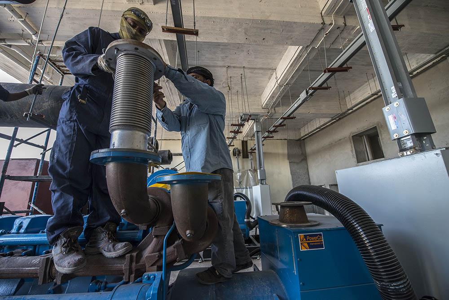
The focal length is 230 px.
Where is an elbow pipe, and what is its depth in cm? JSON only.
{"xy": [131, 192], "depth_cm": 119.3}
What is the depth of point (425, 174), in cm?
146.3
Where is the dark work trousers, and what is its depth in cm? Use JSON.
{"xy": [78, 181], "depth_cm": 155.6}
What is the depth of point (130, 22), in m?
1.40
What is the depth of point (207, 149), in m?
1.88
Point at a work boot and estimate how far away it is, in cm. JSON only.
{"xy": [107, 242], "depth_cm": 152.0}
